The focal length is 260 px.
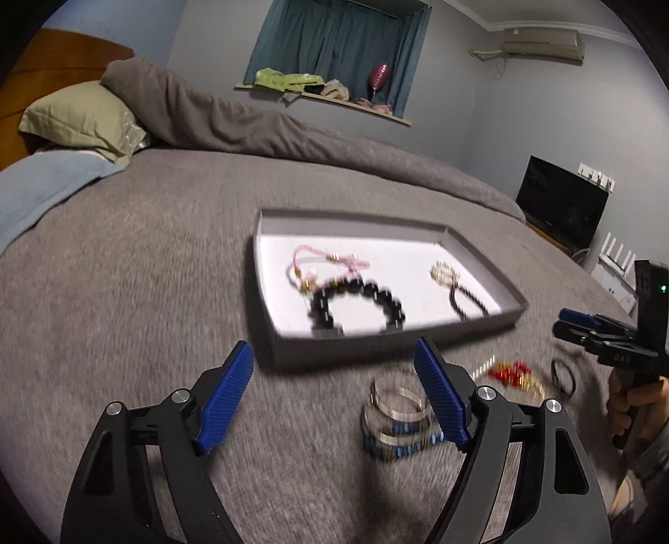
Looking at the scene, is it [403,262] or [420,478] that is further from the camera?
[403,262]

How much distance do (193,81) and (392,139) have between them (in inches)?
73.34

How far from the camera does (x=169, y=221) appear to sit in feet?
0.91

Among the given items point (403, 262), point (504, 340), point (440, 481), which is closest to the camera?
point (440, 481)

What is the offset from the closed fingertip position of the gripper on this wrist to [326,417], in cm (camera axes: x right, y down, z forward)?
(-0.4, 4.8, 0.5)

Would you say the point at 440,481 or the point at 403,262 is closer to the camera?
the point at 440,481

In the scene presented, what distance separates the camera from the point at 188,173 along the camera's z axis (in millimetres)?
457

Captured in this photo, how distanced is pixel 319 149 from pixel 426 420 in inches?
30.48

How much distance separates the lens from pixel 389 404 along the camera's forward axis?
15.1 centimetres

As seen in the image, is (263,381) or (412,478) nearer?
(412,478)

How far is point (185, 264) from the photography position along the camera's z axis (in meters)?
0.22

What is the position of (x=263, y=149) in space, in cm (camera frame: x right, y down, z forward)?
(-21.5, -38.5, 69.0)

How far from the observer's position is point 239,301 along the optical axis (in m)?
0.20

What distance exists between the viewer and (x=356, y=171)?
2.530ft

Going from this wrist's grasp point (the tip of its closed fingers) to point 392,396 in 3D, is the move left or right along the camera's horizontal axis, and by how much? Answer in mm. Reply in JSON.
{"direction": "right", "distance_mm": 39}

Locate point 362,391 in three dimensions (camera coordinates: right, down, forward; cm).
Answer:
(1.8, 7.5, 15.7)

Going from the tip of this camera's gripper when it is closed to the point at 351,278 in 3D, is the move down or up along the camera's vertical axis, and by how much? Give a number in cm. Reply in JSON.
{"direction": "up", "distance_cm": 3.4}

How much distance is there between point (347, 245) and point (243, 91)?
2.06 metres

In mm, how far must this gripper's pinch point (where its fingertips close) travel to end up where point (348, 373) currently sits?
49

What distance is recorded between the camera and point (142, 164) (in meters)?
0.47

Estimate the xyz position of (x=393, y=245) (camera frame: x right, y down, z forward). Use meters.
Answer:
(0.081, -0.043, 0.348)

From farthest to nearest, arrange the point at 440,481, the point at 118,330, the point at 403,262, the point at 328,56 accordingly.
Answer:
the point at 328,56, the point at 403,262, the point at 118,330, the point at 440,481

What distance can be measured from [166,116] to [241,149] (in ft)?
0.97

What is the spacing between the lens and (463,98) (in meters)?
1.95

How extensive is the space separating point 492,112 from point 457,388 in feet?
9.08

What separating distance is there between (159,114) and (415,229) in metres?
0.82

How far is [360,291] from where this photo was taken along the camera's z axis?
0.806 feet
